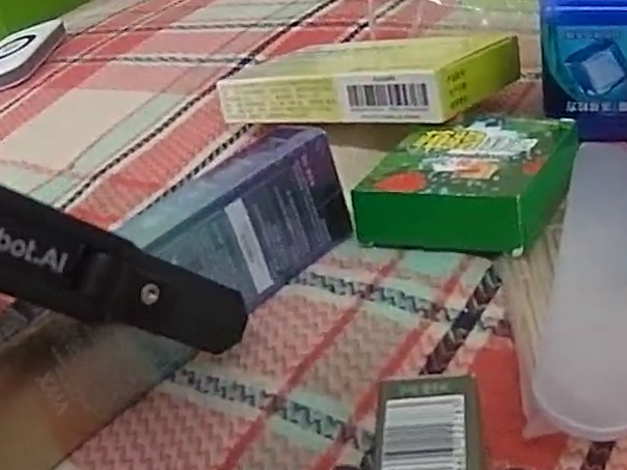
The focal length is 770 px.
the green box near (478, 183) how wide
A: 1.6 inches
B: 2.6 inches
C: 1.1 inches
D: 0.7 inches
B: 2.6 inches
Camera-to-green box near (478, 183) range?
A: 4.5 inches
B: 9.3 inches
B: 9.3 inches
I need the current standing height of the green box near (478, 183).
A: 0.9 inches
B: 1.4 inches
A: 0.9 inches
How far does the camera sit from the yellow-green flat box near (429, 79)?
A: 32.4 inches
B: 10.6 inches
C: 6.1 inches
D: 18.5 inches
B: 10.6 inches
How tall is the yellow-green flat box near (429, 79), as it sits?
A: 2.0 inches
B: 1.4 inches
B: 1.4 inches
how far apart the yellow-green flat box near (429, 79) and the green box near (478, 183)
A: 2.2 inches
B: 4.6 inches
A: 2.2 inches
